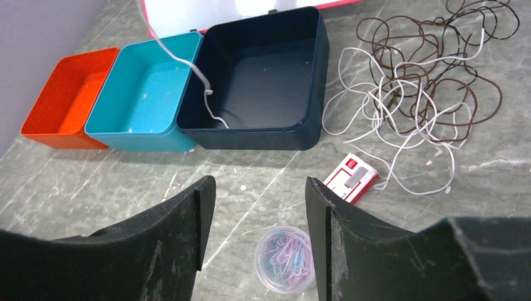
[request] With pixel columns counted from the left edge, is the red-and-white box at [352, 178]'s column minus the centre column negative or positive?
[reply] Positive.
[request] If the red-and-white box at [352, 178] slid sideways at a constant speed, which way, left or right, would get it out of the photo sooner?
[reply] Right.
